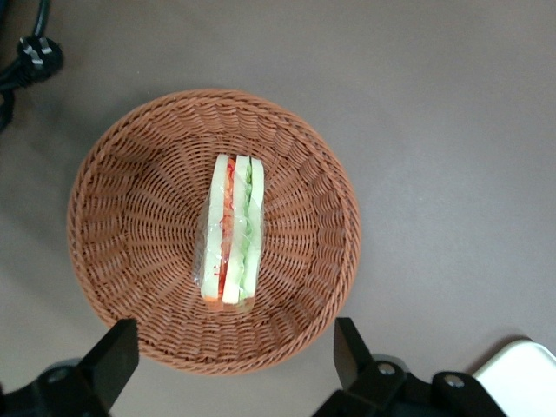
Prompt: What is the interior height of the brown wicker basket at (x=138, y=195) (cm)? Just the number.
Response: 5.1

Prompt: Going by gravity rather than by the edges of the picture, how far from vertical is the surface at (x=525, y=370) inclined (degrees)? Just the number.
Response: 89

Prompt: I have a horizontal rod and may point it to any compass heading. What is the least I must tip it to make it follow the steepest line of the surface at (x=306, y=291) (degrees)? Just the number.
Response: 59

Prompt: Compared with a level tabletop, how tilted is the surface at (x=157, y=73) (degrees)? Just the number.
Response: 0

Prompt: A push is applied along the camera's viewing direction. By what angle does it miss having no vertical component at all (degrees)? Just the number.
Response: 82

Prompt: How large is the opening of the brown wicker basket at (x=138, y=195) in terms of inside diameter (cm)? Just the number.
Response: 27.4

